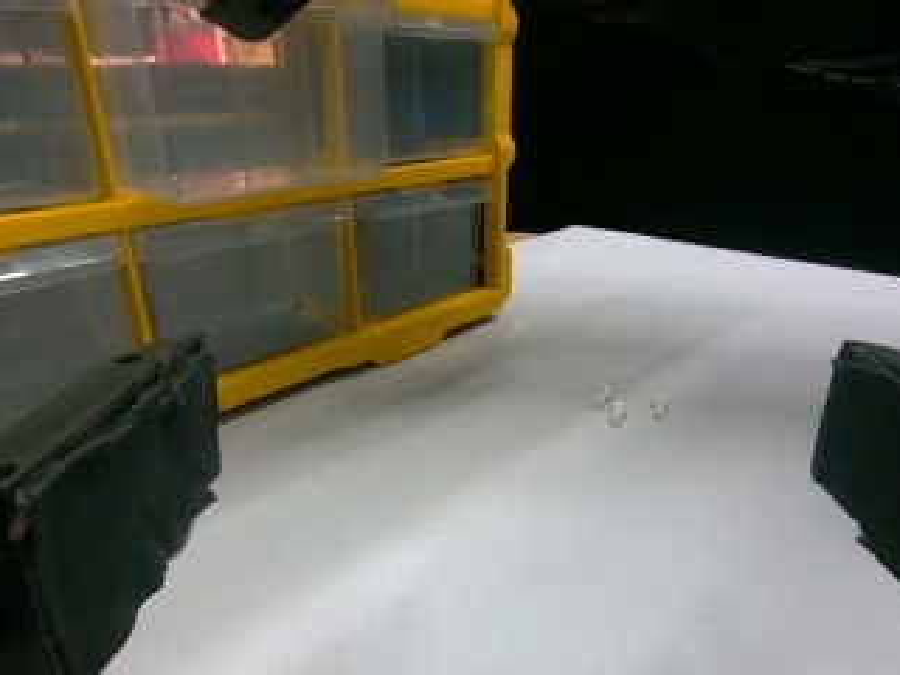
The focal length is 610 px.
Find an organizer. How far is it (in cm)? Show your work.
Position in the image: (240, 274)
Edge pixels: (150, 305), (342, 277)
Apparent size = sqrt((342 - 150)**2 + (305 - 277)**2) = 194 px
Actual size ~ 10.7 cm
Depth = focal length * actual size / apparent size = 610 * 10.7 / 194 = 33.6 cm
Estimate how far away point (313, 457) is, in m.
0.29
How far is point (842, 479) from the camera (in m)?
0.09
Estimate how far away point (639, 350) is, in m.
0.41
